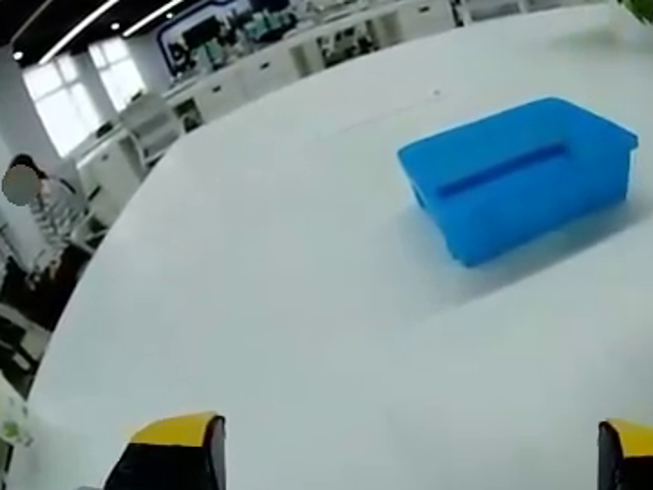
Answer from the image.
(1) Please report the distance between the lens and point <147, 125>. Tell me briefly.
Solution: Approximately 104.1 inches.
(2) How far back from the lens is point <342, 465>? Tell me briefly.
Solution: Maybe 7.3 inches.
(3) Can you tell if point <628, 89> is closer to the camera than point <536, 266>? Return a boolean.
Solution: false
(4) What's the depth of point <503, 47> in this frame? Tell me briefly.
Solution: Maybe 25.2 inches.
